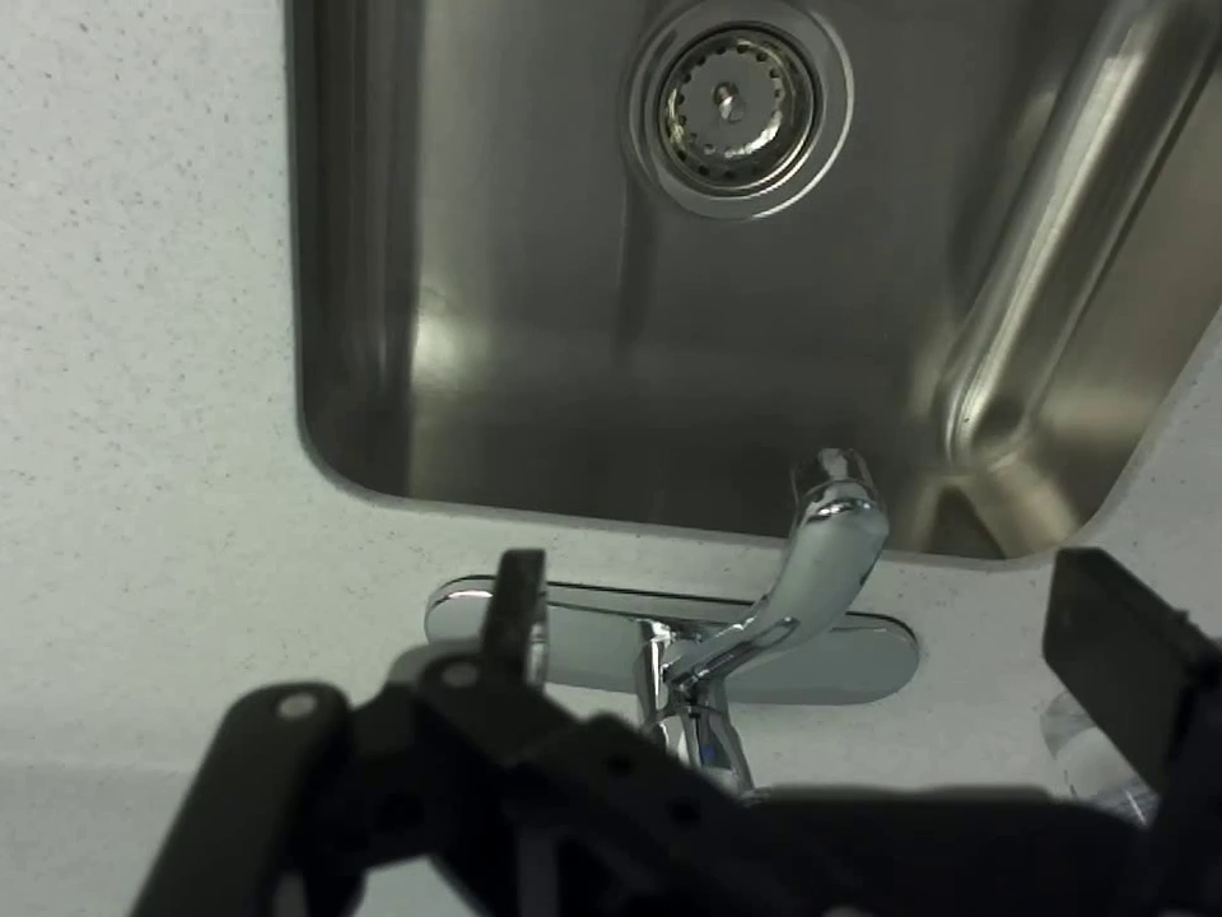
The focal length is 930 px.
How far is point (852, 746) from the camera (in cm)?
55.0
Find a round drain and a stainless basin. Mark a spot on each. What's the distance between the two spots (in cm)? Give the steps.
Round drain: at (741, 78), depth ≈ 48.7 cm
Stainless basin: at (718, 237), depth ≈ 52.9 cm
Difference across the image ≈ 7.3 cm
Depth difference = 52.9 − 48.7 = 4.2 cm
Straight-line distance = √(difference across the image² + depth difference²) = √(7.3² + 4.2²) = 8.4 cm
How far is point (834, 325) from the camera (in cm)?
56.0
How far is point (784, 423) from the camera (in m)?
0.584
